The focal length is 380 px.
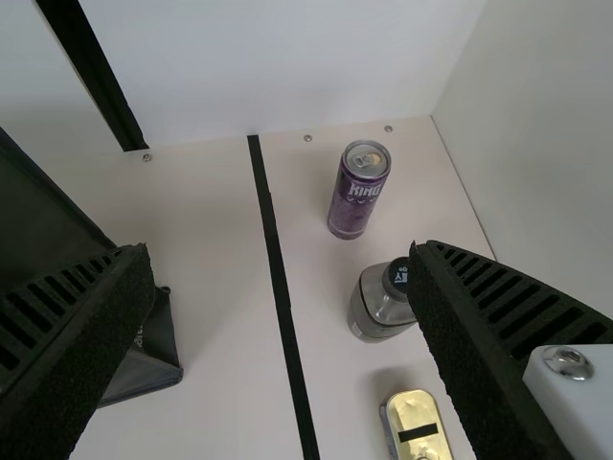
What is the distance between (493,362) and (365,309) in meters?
0.32

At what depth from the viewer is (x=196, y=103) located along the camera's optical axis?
537 mm

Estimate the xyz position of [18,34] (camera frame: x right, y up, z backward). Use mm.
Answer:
(-312, 211, -404)

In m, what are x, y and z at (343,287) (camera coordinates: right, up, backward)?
(0.049, -0.077, -0.507)

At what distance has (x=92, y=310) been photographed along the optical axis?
77 mm

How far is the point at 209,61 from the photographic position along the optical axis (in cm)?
48.1

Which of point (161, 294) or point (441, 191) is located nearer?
point (161, 294)

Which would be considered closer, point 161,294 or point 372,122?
point 161,294

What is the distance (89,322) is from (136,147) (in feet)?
1.90

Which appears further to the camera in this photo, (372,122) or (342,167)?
(372,122)

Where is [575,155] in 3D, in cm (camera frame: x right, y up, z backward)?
(27.8, 7.6, -38.6)

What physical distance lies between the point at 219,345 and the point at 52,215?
269 millimetres

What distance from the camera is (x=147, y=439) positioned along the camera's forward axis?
412 millimetres

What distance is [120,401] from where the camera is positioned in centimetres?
42.5

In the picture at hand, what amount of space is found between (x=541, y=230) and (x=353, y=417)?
0.31m

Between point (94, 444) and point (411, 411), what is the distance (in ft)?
1.14

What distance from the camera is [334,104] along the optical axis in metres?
0.59

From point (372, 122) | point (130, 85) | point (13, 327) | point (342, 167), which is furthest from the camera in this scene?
point (372, 122)

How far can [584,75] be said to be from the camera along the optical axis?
14.21 inches

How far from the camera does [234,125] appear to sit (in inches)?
23.11

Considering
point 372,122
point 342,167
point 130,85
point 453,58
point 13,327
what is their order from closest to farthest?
point 13,327
point 342,167
point 130,85
point 453,58
point 372,122

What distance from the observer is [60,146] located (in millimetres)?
555

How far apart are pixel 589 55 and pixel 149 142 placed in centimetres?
56.4
